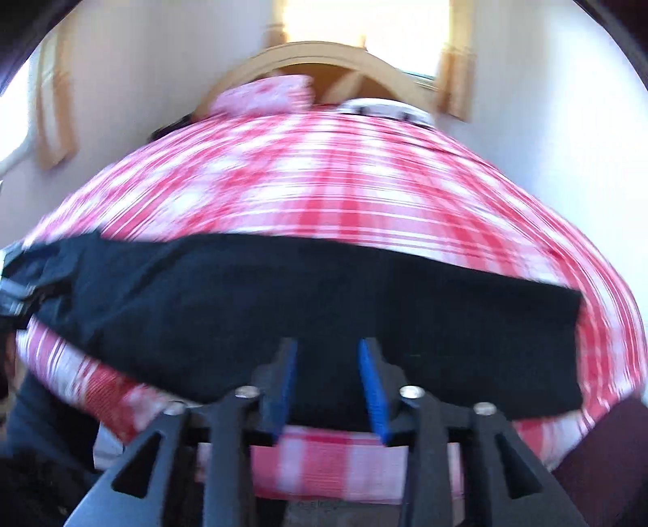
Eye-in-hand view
Of the point at (278, 460) and the point at (199, 109), which lies nearer to the camera? Format: JSON
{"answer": "point at (278, 460)"}
Of the point at (156, 216) and the point at (249, 91), which lies nearer to the camera? Format: JSON
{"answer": "point at (156, 216)"}
Of the point at (168, 96) and the point at (459, 193), which lies nearer to the camera? Format: JSON
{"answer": "point at (459, 193)"}
The point at (358, 83) — depth? Measure in centimetres. Format: JSON
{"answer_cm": 132.5}
how far the point at (278, 460) from the point at (358, 83)
Measure in centimetres. Format: JSON
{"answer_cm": 190.8}
